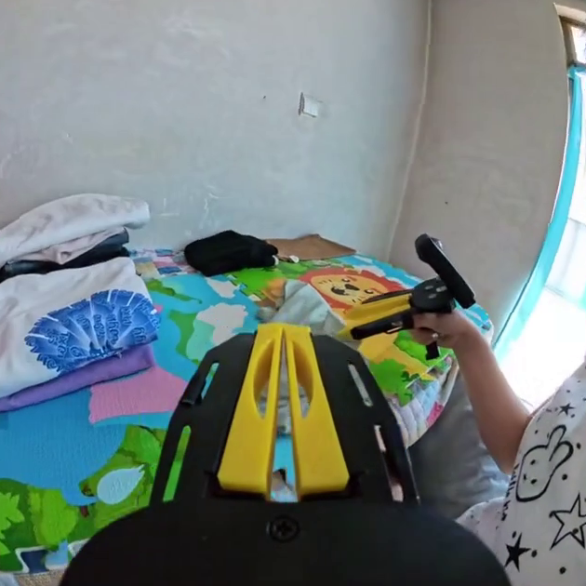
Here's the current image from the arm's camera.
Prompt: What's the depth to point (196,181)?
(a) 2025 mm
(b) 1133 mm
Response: (b)

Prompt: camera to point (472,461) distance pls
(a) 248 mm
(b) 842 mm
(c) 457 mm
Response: (c)

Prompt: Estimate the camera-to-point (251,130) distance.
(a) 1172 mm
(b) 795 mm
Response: (a)

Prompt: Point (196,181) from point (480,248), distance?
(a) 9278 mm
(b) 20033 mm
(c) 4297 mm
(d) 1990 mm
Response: (d)

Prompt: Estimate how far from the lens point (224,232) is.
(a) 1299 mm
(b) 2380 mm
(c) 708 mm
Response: (a)

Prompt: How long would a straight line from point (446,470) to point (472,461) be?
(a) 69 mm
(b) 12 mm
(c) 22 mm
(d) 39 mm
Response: (a)

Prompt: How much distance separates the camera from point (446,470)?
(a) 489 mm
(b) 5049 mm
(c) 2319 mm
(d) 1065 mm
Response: (a)

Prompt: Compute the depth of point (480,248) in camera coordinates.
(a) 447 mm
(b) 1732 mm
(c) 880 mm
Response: (b)

